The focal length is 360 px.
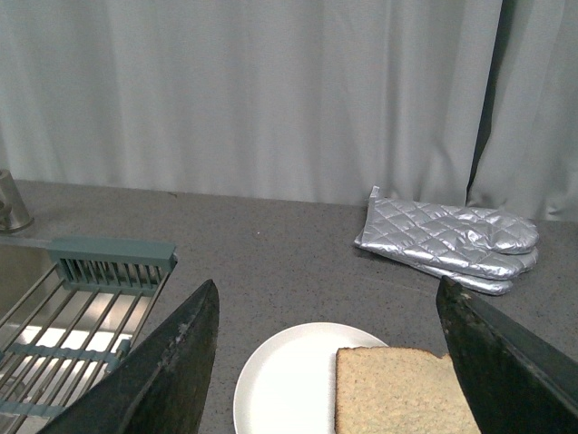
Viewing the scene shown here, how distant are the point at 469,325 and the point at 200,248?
0.509m

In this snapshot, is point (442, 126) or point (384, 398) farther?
point (442, 126)

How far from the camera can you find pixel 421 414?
321 mm

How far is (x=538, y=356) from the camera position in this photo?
6.7 cm

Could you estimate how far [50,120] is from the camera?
2.165 feet

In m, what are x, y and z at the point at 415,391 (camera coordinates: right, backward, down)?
(0.120, -0.338, 0.166)

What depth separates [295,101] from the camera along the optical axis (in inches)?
23.27

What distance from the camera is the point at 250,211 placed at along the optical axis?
648mm

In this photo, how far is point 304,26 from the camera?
1.755 feet

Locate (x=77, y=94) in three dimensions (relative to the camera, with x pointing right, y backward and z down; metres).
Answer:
(-0.368, -0.627, -0.212)

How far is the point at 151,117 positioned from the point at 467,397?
0.656 m

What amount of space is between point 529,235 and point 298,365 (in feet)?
1.306

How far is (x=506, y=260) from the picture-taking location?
497mm

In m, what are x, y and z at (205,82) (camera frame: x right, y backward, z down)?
(-0.136, -0.592, -0.220)

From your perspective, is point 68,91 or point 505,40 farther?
point 68,91

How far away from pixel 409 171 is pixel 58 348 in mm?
578

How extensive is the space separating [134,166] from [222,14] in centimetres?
32.1

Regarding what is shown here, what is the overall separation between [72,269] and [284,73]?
42.9 cm

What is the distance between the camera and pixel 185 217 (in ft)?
2.054

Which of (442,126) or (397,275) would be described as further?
(442,126)

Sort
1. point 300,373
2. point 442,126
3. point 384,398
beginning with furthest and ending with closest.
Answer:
point 442,126 > point 300,373 > point 384,398

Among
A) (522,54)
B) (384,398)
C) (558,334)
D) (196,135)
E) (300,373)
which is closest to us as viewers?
(384,398)

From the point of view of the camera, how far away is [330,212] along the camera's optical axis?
65.2 cm
